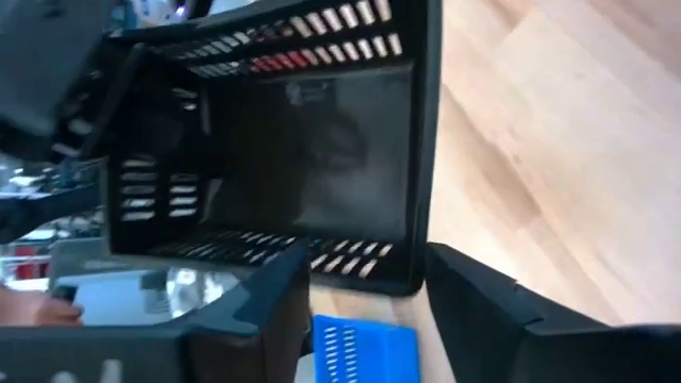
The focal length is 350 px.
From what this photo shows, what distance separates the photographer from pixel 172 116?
0.178m

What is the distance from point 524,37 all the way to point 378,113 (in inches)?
7.62

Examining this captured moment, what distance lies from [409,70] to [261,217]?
11.2 centimetres

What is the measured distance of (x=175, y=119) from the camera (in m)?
0.179

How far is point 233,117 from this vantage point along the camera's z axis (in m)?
0.198

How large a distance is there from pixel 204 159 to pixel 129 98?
0.166ft

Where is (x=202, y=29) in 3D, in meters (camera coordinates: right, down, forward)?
(-0.057, -0.069, 0.142)

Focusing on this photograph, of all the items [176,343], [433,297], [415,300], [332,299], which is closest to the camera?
[176,343]

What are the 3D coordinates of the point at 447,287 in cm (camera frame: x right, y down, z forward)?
(2.7, 2.3, 8.7)

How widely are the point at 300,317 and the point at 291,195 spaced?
110mm

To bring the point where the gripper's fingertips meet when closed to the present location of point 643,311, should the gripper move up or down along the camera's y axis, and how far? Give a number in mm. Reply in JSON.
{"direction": "down", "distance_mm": 56}

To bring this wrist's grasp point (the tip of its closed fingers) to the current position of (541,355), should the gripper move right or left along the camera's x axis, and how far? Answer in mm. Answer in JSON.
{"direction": "right", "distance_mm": 22}

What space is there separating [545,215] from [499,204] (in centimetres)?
3.7

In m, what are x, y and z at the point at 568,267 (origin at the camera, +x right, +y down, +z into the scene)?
(0.168, 0.053, 0.250)

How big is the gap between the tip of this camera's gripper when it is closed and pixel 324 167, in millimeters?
85

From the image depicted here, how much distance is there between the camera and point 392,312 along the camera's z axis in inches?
14.89

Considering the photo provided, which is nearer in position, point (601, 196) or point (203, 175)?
point (203, 175)

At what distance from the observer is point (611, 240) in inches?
9.10

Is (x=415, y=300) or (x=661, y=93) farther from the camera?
(x=415, y=300)

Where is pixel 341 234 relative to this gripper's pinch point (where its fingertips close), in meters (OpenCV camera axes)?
(-0.010, 0.002, 0.072)

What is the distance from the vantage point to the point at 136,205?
0.578ft

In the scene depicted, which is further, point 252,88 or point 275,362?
point 252,88

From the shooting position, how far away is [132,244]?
0.177 meters

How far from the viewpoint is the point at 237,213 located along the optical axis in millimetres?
205

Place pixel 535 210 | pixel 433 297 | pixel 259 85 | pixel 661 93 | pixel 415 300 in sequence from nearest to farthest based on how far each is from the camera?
pixel 433 297 < pixel 259 85 < pixel 661 93 < pixel 535 210 < pixel 415 300

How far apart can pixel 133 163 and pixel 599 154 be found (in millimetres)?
293

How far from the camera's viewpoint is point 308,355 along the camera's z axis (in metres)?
0.466
